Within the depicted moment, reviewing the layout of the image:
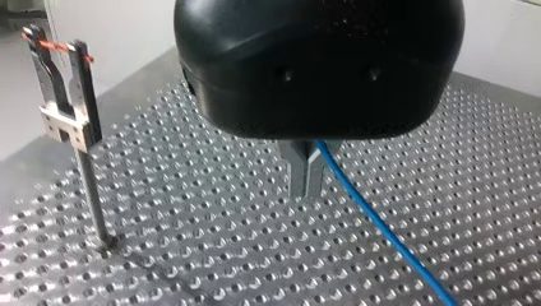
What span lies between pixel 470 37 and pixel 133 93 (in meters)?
0.91

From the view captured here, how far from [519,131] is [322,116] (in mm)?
549

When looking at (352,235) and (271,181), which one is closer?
(352,235)

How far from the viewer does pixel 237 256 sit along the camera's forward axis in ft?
1.03

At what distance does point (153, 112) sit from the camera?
0.44m

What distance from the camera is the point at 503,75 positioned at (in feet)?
3.42

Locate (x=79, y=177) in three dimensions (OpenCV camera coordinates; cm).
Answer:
(-17.5, 1.5, 35.1)

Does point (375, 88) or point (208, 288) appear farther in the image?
point (208, 288)

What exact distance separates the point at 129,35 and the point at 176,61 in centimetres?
108.4

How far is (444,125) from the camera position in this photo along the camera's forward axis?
1.680ft

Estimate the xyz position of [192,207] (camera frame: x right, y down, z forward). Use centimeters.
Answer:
(-7.3, 4.1, 34.7)

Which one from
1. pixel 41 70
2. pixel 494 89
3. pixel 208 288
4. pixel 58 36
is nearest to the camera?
pixel 41 70

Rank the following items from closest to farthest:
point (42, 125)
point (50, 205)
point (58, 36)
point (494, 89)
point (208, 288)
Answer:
point (208, 288) → point (50, 205) → point (494, 89) → point (42, 125) → point (58, 36)

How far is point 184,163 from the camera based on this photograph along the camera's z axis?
1.260ft

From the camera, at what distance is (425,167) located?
438 millimetres

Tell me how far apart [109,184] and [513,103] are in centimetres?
57.7

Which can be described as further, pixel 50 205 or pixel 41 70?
pixel 50 205

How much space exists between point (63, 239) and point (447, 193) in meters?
0.36

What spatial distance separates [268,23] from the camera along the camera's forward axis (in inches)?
2.92

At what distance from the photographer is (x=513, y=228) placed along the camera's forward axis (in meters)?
0.39

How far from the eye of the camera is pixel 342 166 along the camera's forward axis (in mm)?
422

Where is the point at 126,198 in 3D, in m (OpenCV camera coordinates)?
(-0.129, 0.032, 0.341)

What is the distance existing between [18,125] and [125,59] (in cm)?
45.8
